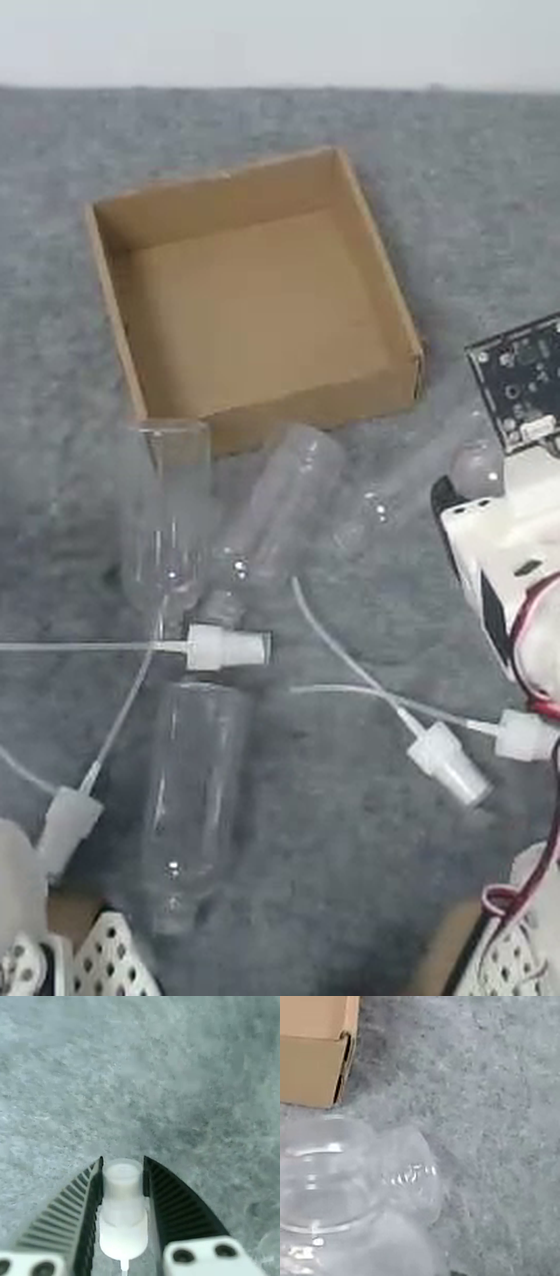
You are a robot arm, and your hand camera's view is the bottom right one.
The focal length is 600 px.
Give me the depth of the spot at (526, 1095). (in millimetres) 297 millimetres.
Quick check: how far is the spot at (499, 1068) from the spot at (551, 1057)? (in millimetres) 29 millimetres.
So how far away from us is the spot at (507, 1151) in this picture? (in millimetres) 280 millimetres.
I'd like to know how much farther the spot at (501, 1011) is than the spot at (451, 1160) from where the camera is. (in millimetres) 48 millimetres.
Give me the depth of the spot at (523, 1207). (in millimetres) 268 millimetres.
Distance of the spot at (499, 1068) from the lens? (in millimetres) 301 millimetres.
